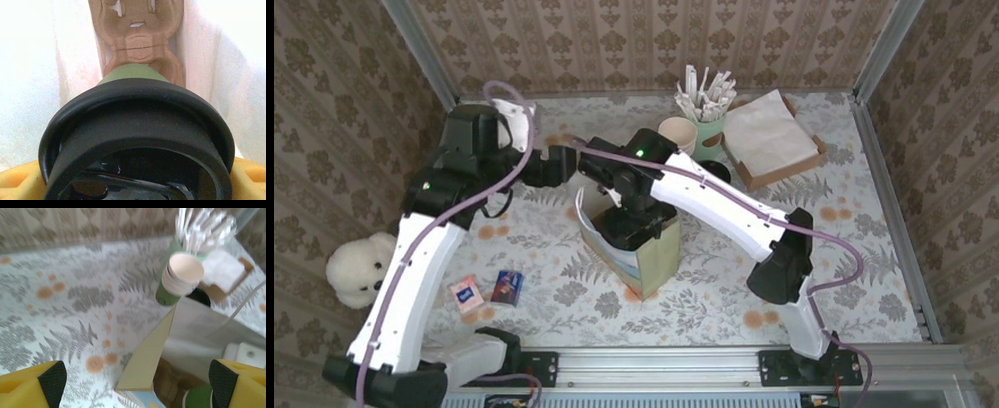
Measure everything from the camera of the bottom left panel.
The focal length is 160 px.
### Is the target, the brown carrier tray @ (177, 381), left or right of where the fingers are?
Right.

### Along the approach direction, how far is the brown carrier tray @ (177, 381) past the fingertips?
19.1 cm.

